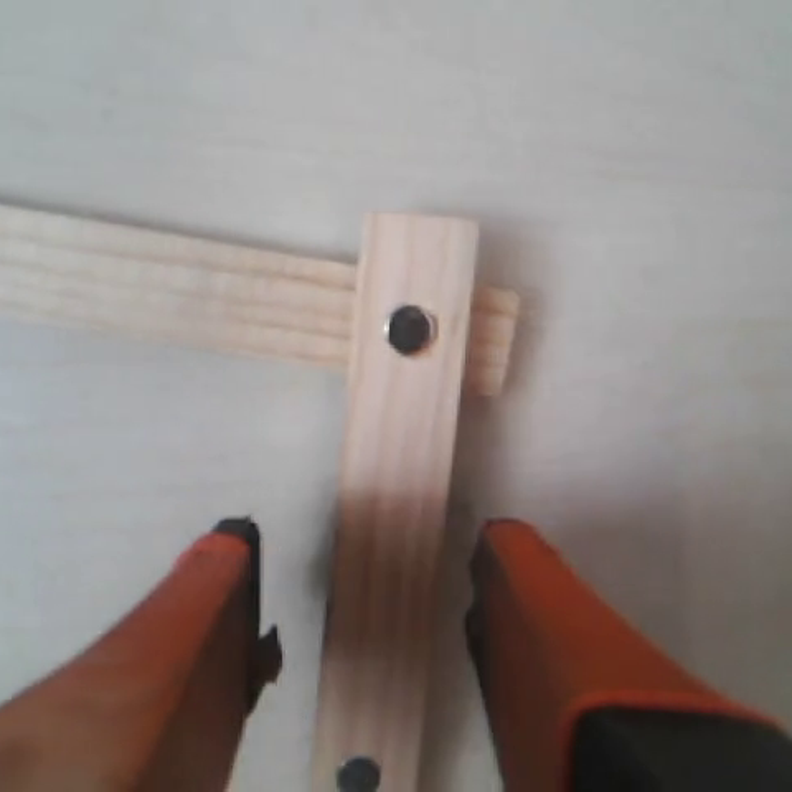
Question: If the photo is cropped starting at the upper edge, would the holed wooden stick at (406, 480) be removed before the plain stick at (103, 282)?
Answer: No.

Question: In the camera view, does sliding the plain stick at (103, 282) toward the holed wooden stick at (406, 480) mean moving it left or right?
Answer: Right.

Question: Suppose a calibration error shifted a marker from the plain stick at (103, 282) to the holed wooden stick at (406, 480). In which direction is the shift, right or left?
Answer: Right.

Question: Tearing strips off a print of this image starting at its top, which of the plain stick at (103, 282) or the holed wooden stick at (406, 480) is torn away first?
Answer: The plain stick.

